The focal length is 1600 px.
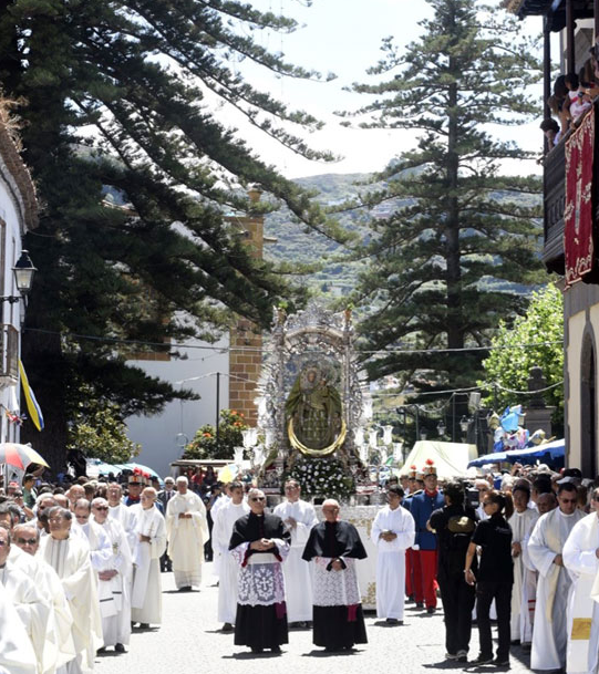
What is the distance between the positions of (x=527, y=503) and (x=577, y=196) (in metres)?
3.52

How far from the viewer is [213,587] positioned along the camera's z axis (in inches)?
1094

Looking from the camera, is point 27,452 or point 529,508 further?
point 27,452

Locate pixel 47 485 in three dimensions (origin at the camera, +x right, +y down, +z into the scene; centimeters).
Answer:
(-375, 221, 2377)

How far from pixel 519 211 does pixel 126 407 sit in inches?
809

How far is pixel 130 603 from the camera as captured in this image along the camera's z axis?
18.1 metres

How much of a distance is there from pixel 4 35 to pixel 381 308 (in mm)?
21961

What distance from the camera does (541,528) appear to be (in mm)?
15007

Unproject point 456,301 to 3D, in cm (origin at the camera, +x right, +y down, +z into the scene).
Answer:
(519, -117, 5274)

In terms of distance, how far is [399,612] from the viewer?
2039cm

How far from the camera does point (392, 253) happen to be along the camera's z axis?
2111 inches

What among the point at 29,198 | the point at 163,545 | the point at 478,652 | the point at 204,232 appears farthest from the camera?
the point at 204,232

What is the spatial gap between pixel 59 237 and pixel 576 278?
20299 mm

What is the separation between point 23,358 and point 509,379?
62.3 feet

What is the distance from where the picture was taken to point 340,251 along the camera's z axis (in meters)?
51.1

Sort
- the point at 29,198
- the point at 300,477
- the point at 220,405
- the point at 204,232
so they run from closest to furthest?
the point at 300,477 → the point at 29,198 → the point at 204,232 → the point at 220,405

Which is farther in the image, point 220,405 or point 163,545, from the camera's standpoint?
point 220,405

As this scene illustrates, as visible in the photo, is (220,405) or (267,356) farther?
(220,405)

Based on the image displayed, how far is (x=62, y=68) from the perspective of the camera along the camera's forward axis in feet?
115

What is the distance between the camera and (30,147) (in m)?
36.0

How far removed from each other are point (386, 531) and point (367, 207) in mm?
35404

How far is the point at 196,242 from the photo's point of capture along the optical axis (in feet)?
131

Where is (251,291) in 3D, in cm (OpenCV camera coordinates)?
(-115, -110, 3875)
